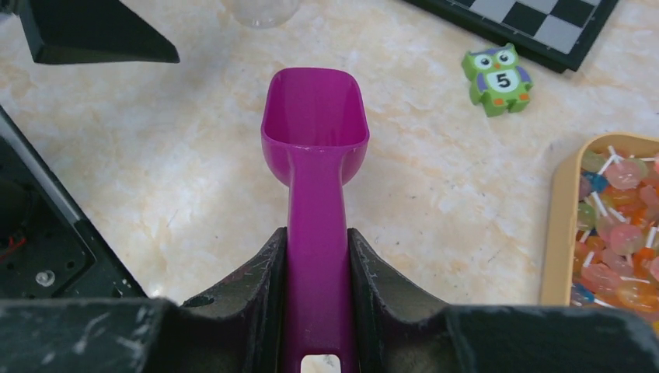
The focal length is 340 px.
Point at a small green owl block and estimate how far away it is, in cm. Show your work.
Position in the image: (500, 78)
Endpoints: (470, 86), (528, 74)
Span in pixels = sqrt((528 - 470)**2 + (86 - 74)**2) = 59 px
Real span ~ 5.6 cm
Depth = focal length * real span / span in pixels = 340 * 5.6 / 59 = 32.3 cm
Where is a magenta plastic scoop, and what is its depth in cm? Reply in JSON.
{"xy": [314, 128], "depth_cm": 22.6}
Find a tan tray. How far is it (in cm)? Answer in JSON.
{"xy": [639, 144], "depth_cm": 27.4}
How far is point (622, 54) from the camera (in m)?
0.35
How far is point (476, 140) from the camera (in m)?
0.33
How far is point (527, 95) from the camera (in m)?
0.32
